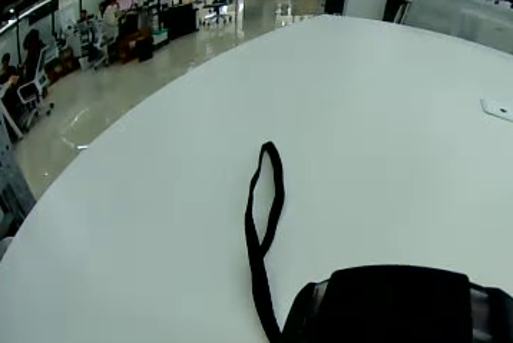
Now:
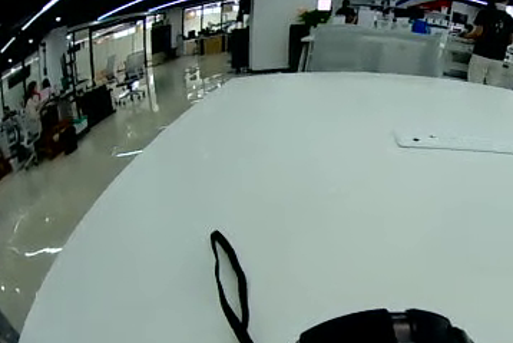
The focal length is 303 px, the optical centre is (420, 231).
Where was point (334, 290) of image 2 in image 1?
[378, 236]
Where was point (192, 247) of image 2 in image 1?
[240, 155]
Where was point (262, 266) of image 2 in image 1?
[306, 186]
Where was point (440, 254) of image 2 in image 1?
[504, 232]
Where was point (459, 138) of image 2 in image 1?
out of view
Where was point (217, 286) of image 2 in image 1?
[247, 198]
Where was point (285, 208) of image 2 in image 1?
[348, 140]
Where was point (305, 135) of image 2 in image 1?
[388, 78]
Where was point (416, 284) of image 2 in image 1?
[470, 256]
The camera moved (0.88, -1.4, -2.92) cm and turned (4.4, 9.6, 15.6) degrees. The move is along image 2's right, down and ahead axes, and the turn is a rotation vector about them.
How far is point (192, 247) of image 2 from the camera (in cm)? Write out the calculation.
Same point in image 1: (240, 155)
Lens distortion: too large to triangulate
Estimated depth: about 21.3 cm
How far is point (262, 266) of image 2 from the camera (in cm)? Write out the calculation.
Same point in image 1: (306, 186)
Lens distortion: too large to triangulate
Estimated depth: about 21.5 cm
